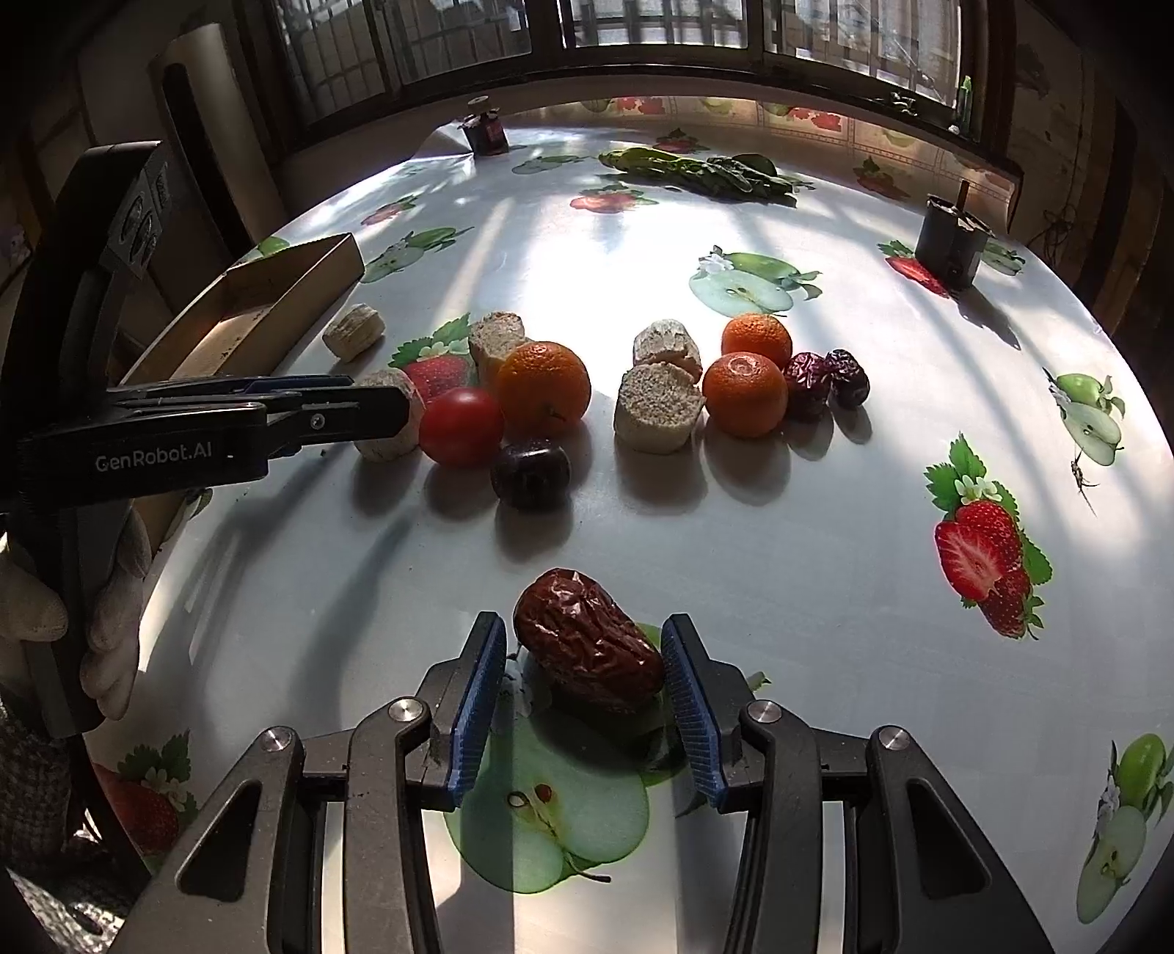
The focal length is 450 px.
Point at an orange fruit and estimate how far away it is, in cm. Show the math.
Position in the image: (544, 385)
Edges: (496, 388), (591, 388)
Apparent size = 591 - 496 = 95 px
True size ≈ 3.4 cm
Depth = focal length * true size / apparent size = 450 * 3.4 / 95 = 16.1 cm
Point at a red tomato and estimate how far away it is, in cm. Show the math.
Position in the image: (462, 425)
Edges: (458, 466), (466, 387)
Apparent size = sqrt((466 - 458)^2 + (466 - 387)^2) = 79 px
True size ≈ 3.0 cm
Depth = focal length * true size / apparent size = 450 * 3.0 / 79 = 17.1 cm
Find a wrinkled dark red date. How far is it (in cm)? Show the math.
Position in the image: (580, 637)
Edges: (550, 677), (623, 612)
Apparent size = sqrt((623 - 550)^2 + (677 - 612)^2) = 98 px
True size ≈ 2.6 cm
Depth = focal length * true size / apparent size = 450 * 2.6 / 98 = 11.9 cm
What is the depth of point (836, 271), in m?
0.237
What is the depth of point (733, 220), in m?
0.283
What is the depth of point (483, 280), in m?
0.255
